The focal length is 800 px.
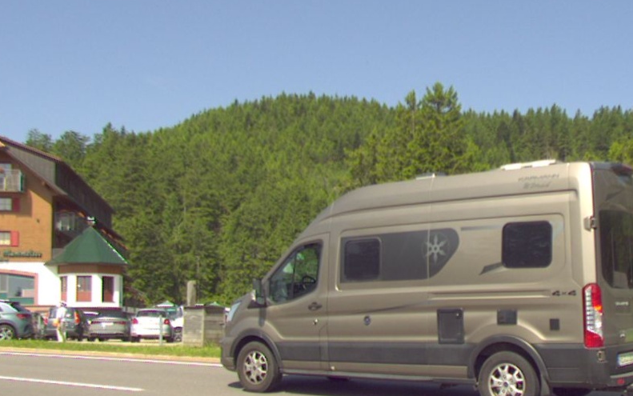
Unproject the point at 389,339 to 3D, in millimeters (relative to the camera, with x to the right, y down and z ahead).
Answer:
(868, 1622, 9275)

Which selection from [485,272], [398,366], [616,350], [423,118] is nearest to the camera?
[616,350]

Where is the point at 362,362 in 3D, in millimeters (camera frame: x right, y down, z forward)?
(564, 1919, 9485)

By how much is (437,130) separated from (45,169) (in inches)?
1358

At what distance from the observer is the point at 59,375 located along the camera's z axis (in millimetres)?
13882

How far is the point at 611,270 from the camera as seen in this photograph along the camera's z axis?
7.68m

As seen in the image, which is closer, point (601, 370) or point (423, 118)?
point (601, 370)

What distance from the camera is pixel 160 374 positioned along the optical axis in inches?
549

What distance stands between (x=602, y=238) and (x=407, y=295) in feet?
7.72

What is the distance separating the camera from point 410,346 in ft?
29.6

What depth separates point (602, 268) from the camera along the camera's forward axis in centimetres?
777

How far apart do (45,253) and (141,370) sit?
59.6 meters

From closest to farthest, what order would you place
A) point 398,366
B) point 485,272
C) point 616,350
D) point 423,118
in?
point 616,350 < point 485,272 < point 398,366 < point 423,118

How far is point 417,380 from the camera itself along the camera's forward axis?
9.05m

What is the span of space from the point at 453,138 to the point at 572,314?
60.5m

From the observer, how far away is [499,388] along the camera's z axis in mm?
8343

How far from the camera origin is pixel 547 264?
8128 millimetres

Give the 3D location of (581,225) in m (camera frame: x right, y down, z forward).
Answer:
(2.72, 0.27, 7.96)

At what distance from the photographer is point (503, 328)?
8.28m

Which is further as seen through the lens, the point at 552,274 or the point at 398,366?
the point at 398,366

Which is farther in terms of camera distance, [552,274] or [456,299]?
[456,299]

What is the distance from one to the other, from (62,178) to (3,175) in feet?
24.6

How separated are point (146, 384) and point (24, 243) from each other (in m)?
62.7
